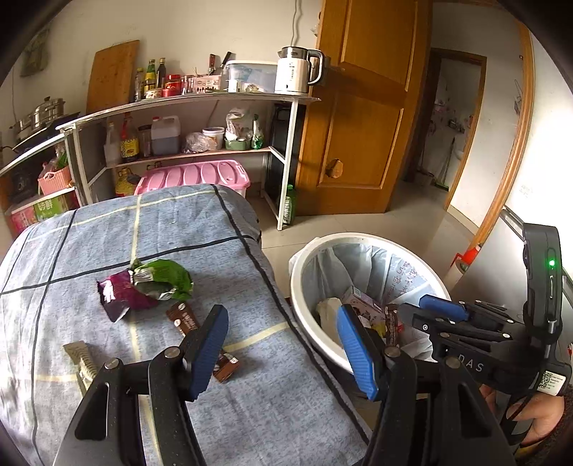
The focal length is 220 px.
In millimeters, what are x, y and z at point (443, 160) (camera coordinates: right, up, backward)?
(2492, 1416, -2566)

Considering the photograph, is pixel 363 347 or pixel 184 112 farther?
pixel 184 112

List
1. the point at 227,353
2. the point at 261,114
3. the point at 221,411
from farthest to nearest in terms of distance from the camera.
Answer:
the point at 261,114, the point at 227,353, the point at 221,411

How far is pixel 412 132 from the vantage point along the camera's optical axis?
1.189 meters

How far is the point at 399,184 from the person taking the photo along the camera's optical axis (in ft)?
7.429

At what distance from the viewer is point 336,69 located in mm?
813

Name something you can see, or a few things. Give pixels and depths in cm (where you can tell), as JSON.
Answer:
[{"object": "green bottle", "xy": [289, 206], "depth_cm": 119.7}, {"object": "beige wrapper", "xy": [81, 358]}, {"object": "pink-lidded box", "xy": [195, 176], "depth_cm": 95.0}, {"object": "kettle", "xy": [295, 74], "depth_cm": 68.6}, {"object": "cloth-covered table", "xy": [150, 226], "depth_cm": 31.1}, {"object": "brown wrapper", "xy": [183, 320], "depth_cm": 19.2}]

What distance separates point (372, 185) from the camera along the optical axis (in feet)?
4.539

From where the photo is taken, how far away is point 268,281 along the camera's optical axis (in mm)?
254

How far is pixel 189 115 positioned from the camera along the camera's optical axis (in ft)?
3.340

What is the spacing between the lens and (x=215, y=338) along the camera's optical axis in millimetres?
92

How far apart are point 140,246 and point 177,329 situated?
157mm

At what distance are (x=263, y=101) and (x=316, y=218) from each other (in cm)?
81.5

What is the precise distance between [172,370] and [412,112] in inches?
64.72

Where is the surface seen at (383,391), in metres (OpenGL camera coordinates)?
(0.034, -0.048, -0.058)

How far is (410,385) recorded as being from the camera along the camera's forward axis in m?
0.054

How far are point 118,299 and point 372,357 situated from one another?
219 millimetres

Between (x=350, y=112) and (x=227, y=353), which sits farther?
(x=350, y=112)
